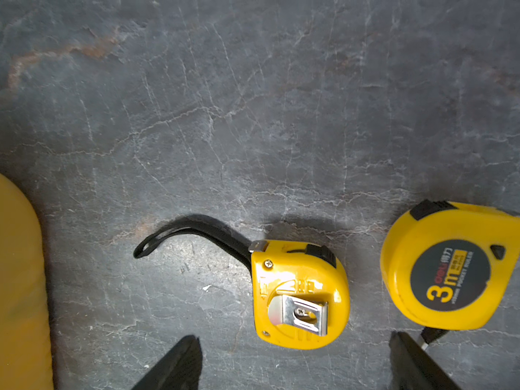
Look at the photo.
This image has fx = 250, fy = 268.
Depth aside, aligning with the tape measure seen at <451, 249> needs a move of 71 millimetres to the right and 25 millimetres up.
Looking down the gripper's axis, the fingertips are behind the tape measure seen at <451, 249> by 32 millimetres.
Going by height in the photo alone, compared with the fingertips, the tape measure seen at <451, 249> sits higher.
